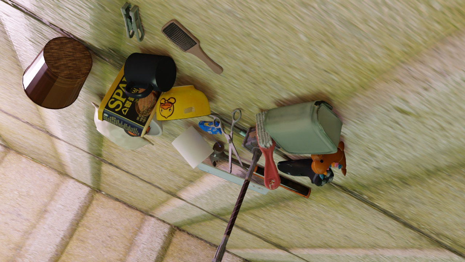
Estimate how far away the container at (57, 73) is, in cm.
78.7
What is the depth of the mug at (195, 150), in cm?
91.7
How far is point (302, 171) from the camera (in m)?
0.791
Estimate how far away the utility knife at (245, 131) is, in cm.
82.3
